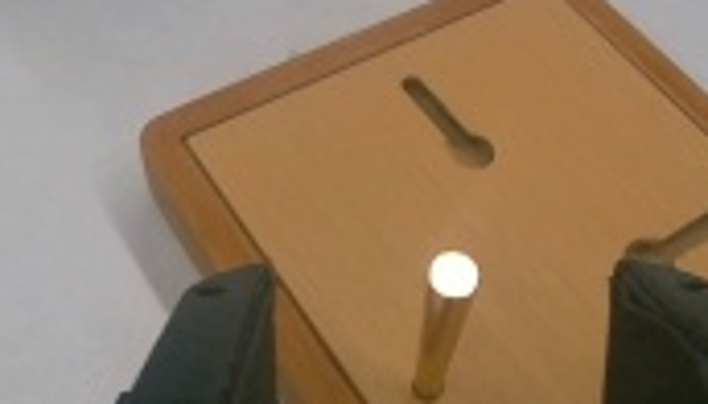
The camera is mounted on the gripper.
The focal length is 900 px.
- the peg at <442, 331> distance to camera: 14.7 cm
- nearest to cam (point <22, 237>|point <541, 377>): point <541, 377>
- 3D distance between the peg at <442, 331> and point <232, 216>: 5.9 cm
- larger camera distance point <454, 142> or point <652, 278>: point <454, 142>
- point <142, 393> distance to camera: 7.5 cm
- further back: point <644, 51> or point <232, 216>: point <644, 51>
- line length point <644, 51> to point <541, 377>: 9.3 cm
